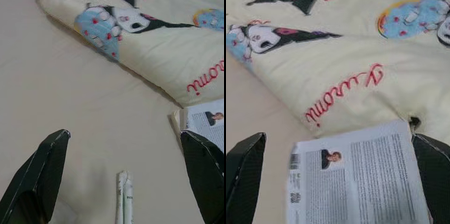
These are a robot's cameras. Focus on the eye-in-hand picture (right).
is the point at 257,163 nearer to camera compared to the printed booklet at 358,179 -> Yes
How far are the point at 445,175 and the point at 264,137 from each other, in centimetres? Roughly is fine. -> 7
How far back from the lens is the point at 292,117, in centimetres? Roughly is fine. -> 49
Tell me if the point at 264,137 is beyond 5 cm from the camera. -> Yes
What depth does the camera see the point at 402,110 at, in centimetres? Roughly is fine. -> 33
